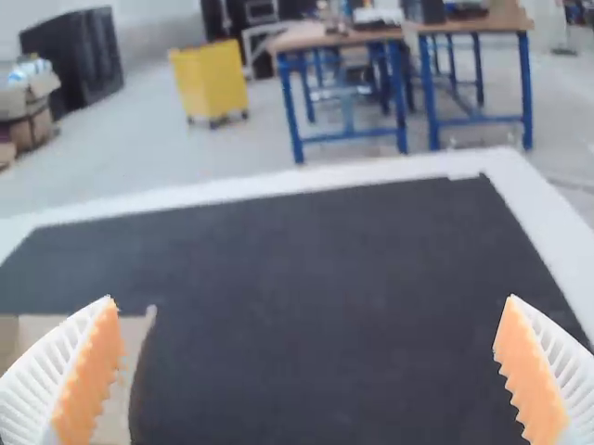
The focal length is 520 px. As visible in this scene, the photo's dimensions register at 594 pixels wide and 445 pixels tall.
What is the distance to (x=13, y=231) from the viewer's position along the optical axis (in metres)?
1.071

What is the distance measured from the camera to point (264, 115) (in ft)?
15.716

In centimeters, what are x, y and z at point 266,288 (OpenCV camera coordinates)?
(-4.9, 7.3, 68.0)

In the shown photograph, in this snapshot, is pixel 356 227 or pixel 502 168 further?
pixel 502 168

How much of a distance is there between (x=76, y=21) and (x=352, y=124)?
4.620m

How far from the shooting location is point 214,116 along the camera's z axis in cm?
469.7

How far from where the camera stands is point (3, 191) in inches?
164.39

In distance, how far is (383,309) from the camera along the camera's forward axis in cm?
59.8

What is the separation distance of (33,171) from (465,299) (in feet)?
16.458

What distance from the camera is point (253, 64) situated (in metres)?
6.419

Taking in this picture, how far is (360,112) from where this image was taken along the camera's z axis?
173.48 inches

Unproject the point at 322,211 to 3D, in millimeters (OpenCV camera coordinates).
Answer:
(32, -37, 874)

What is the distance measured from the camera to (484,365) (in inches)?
18.74

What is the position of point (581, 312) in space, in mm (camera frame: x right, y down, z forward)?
(324, 93, 509)

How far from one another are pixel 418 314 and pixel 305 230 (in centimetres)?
29.5

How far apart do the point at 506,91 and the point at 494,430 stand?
4.658 metres

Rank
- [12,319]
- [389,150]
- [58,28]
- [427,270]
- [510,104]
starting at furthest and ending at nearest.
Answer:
[58,28] > [510,104] > [389,150] > [427,270] > [12,319]

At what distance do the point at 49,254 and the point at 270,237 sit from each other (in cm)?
46.3

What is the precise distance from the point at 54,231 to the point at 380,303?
2.529ft

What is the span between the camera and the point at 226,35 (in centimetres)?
653.4

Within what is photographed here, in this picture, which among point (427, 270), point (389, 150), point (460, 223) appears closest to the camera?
point (427, 270)

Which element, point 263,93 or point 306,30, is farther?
point 263,93

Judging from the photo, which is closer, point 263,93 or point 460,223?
point 460,223
